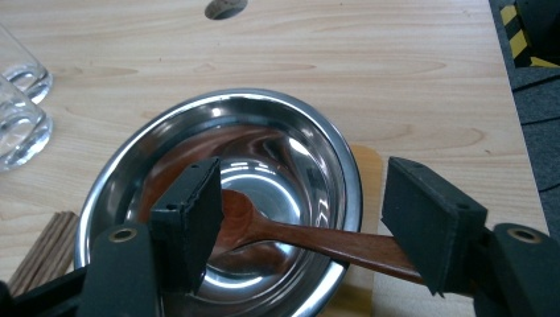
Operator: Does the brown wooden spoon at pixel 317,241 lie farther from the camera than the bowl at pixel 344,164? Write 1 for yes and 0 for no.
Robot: 0
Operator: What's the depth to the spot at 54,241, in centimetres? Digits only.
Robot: 19.2
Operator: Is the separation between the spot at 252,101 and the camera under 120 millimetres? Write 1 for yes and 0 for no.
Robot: 0
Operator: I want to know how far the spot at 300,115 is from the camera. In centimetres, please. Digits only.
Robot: 15.2
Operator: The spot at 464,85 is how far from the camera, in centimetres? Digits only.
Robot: 20.1
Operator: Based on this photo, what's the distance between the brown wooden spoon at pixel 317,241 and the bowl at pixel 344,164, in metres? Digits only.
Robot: 0.047
